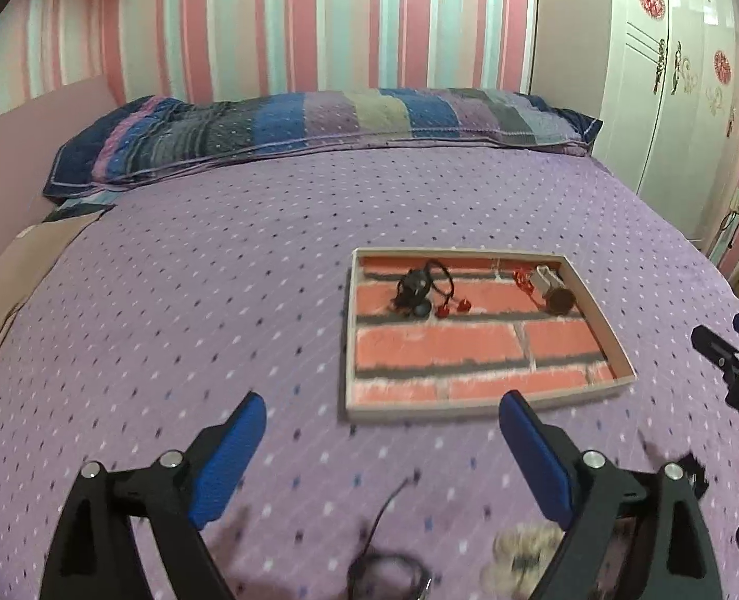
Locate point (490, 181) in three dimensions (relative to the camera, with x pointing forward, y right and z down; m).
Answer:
(0.726, 0.301, -0.298)

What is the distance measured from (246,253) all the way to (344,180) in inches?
13.10

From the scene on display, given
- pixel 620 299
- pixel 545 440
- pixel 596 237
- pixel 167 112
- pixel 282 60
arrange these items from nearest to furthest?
1. pixel 545 440
2. pixel 620 299
3. pixel 596 237
4. pixel 167 112
5. pixel 282 60

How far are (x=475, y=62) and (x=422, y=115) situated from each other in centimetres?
79.2

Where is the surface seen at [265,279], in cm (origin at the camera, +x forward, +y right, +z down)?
(45.0, -15.1, -2.9)

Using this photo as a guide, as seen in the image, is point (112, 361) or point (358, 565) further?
point (112, 361)

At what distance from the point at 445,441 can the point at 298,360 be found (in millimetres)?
179

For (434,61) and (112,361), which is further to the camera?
(434,61)

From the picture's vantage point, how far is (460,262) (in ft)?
1.49

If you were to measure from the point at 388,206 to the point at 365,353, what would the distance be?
357mm

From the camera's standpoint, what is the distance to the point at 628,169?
1032mm

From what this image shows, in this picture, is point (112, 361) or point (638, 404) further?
point (112, 361)

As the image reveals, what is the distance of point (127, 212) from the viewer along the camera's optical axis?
69.3 centimetres

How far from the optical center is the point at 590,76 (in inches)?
33.46

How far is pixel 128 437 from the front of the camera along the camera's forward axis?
258 millimetres

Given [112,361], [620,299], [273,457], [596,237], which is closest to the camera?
[273,457]

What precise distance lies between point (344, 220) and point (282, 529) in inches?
19.30

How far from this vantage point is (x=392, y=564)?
18.8cm

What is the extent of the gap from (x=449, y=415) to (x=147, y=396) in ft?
1.12

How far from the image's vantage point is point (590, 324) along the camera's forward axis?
370 mm

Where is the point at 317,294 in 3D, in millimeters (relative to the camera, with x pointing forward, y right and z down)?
(424, -70, -7)

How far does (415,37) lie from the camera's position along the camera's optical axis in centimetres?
114.8

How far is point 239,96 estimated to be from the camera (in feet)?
4.14
